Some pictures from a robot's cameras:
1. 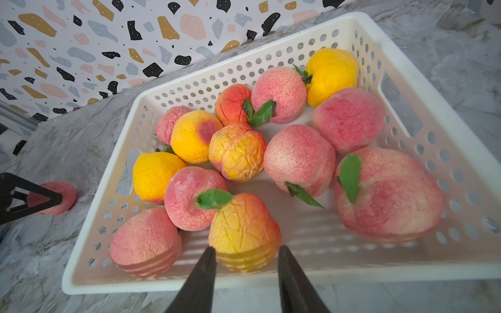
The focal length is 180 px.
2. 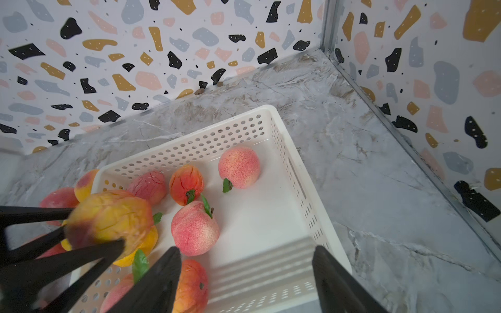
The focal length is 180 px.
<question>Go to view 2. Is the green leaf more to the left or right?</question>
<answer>Left</answer>
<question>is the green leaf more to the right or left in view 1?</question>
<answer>Right</answer>
